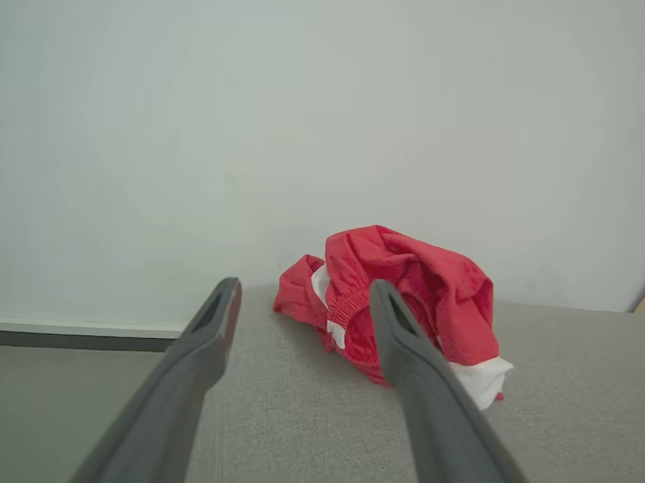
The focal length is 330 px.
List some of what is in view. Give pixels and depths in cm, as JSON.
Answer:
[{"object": "grey seat", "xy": [586, 396], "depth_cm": 35.9}, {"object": "crumpled red clothing", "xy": [418, 288], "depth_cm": 30.2}, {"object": "floor", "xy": [13, 403], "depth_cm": 53.3}, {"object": "white wall", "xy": [148, 133], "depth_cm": 57.1}]

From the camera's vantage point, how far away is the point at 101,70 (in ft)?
1.699

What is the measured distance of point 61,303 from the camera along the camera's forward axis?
64.1cm

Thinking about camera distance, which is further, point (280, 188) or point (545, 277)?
point (545, 277)

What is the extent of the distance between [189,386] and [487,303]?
0.296 meters

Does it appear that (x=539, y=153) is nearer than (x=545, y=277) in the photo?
Yes

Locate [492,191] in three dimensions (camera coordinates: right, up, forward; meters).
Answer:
(0.405, 0.119, 0.805)

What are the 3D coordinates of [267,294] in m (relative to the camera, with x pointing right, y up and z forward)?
(-0.080, -0.074, 0.455)

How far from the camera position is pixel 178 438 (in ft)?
0.198

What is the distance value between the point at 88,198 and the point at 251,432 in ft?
1.795

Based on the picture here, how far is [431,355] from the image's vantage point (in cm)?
7.5

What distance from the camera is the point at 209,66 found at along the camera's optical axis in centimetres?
55.7

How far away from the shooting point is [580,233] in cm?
94.7

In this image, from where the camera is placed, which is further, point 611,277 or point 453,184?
point 611,277

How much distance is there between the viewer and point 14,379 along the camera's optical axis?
574mm

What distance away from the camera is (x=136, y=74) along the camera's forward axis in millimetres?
534

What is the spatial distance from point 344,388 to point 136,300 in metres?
0.571

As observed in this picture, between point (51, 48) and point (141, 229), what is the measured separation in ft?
1.033
